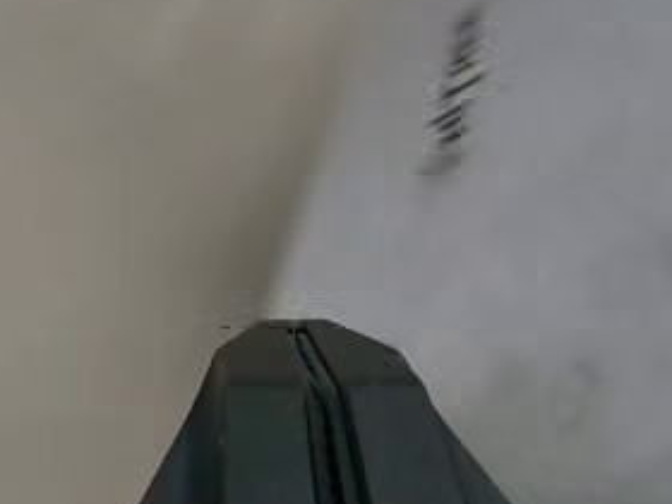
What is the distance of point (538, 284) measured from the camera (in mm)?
107

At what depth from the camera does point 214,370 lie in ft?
0.251

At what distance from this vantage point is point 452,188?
132 mm

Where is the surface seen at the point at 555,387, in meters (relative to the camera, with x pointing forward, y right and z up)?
(0.096, 0.021, -0.014)

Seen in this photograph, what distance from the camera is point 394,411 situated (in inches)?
2.91

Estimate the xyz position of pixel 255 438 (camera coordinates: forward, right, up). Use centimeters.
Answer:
(6.8, -0.6, -1.3)

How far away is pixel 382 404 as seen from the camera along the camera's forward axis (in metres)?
0.074

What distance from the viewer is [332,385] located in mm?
76

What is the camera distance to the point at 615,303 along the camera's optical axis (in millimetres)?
97

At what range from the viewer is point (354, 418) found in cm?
7.2

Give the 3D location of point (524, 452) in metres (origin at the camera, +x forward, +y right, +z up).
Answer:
(0.094, 0.018, -0.020)

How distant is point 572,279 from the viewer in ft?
0.340
